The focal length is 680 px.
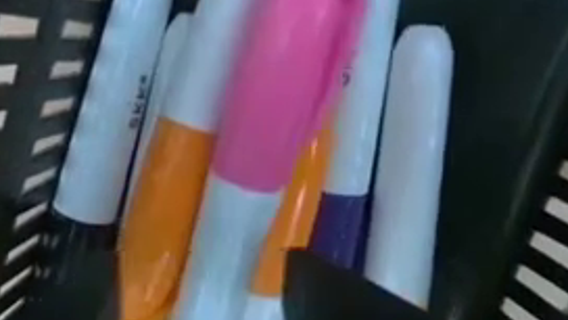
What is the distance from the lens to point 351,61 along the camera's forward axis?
117 millimetres

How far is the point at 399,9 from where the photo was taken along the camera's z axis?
0.13m

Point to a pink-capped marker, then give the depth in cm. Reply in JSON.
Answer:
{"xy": [278, 97], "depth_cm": 10.9}

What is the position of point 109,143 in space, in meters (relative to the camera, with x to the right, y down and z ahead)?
(-0.032, -0.003, 0.121)

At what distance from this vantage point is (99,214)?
12.4 centimetres

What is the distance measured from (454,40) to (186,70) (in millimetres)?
52

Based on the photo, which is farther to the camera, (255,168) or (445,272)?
(445,272)

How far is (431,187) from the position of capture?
0.12 meters

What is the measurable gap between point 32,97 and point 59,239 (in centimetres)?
3.5

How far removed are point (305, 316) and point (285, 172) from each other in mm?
25

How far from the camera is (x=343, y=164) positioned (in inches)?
4.71

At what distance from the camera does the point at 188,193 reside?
11.7 centimetres

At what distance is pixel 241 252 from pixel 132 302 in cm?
2.2

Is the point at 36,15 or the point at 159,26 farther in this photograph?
the point at 159,26

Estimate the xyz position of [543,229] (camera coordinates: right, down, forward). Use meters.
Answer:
(0.048, 0.013, 0.140)

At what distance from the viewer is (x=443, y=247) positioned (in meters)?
0.14

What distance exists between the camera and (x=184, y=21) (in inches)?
4.72

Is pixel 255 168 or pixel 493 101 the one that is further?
pixel 493 101
